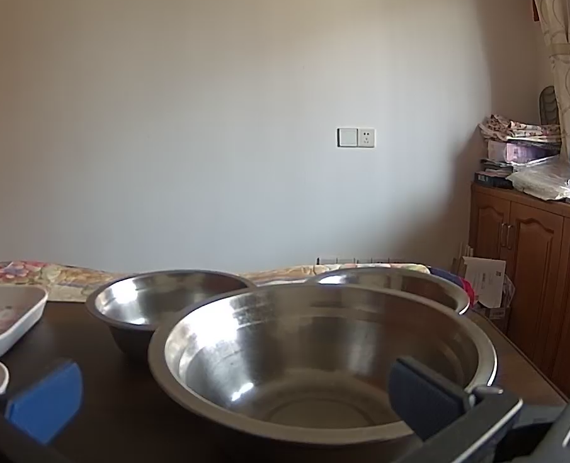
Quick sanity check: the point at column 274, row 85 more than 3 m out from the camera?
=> no
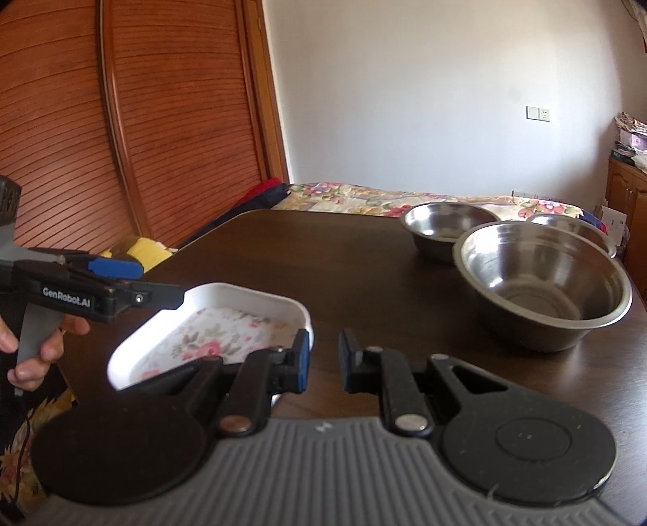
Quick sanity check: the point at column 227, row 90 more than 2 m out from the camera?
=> no
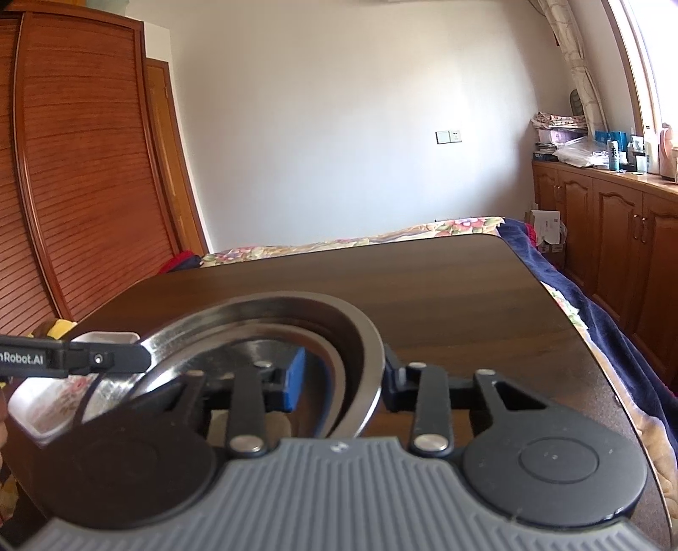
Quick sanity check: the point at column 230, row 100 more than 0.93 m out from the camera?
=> yes
